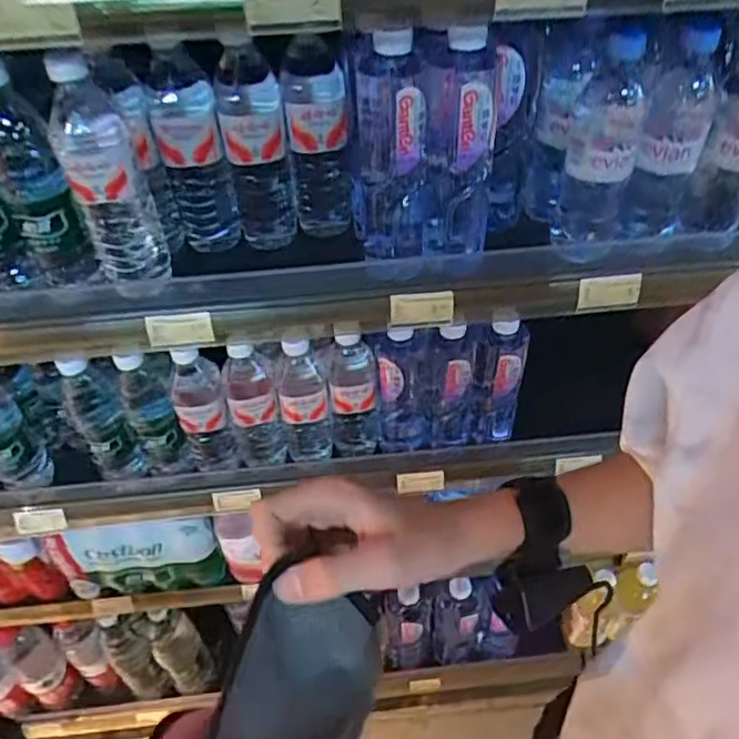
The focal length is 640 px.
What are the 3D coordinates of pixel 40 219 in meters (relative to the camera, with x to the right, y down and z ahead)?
(-0.298, -0.136, 0.576)

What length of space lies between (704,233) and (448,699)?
3.887 ft

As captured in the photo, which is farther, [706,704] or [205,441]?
[205,441]

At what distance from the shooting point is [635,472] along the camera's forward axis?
438 mm

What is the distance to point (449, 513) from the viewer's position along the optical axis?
1.288ft

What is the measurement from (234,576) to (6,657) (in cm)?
49.6

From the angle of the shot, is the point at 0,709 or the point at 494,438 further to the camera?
the point at 0,709

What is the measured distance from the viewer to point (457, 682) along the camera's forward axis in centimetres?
133.8

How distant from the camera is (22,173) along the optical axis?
564mm

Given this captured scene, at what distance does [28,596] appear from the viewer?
3.456 feet

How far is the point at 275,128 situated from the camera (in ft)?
1.991

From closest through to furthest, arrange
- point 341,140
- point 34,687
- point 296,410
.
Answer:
point 341,140
point 296,410
point 34,687

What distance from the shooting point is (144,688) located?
1246 millimetres

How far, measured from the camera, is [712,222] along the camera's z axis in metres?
0.638

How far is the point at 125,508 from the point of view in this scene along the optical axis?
86.5 centimetres

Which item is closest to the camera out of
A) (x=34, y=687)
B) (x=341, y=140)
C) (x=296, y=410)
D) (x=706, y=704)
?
(x=706, y=704)

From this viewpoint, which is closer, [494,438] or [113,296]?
[113,296]

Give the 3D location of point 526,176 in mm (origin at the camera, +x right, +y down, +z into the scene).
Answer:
(173, -212, 700)

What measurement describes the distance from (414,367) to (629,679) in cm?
44.3

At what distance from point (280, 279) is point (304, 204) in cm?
10.3

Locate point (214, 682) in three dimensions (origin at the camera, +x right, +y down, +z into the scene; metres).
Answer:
(-0.314, 0.636, 1.291)

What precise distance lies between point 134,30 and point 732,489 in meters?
0.488

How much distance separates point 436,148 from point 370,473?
0.451 m
